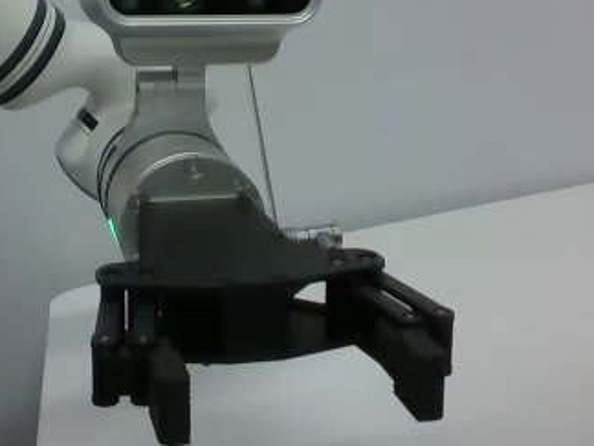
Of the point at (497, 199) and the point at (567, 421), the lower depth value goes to the point at (567, 421).
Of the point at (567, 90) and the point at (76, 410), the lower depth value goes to the point at (76, 410).
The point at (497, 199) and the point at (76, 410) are 44.6 cm apart.
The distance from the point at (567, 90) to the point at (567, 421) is 45.9 cm.
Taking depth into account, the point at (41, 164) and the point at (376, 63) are 28.2 cm apart.
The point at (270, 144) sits 89.9 cm from the camera.
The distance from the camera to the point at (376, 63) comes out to 90.1 cm.
